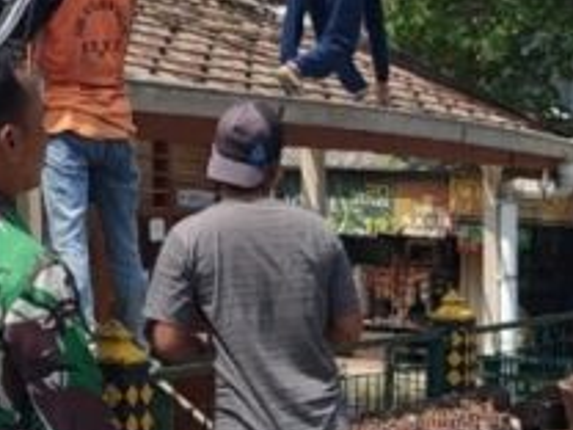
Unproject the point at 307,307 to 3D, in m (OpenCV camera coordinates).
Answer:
(0.06, 0.28, 4.59)

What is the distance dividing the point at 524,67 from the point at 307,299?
470 inches

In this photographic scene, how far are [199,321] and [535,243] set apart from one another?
49.0ft

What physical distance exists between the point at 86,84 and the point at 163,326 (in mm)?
1030

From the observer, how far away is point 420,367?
392 inches

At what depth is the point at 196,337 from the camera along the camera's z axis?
15.8 feet

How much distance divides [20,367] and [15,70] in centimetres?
59

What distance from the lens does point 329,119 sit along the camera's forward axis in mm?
8788

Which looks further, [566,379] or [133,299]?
[566,379]

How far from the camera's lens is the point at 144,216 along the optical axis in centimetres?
1020

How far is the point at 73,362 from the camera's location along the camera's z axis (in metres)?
2.81

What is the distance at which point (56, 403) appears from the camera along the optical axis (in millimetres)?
2793

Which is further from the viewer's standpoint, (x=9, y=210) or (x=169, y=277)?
(x=169, y=277)

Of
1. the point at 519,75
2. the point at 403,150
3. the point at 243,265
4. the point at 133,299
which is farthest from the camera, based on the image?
the point at 519,75

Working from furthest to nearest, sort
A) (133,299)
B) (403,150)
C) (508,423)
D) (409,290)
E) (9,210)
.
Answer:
(409,290), (403,150), (508,423), (133,299), (9,210)

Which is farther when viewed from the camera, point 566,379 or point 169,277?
point 566,379

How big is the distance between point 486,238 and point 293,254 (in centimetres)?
881

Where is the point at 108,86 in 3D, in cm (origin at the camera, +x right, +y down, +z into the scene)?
(-63, -45, 528)

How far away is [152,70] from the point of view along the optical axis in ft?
24.2

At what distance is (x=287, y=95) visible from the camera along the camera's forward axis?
841cm

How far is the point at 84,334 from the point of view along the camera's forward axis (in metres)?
2.84

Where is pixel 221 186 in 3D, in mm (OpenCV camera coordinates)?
(-203, -90, 4692)

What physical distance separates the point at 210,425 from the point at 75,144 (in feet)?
3.57
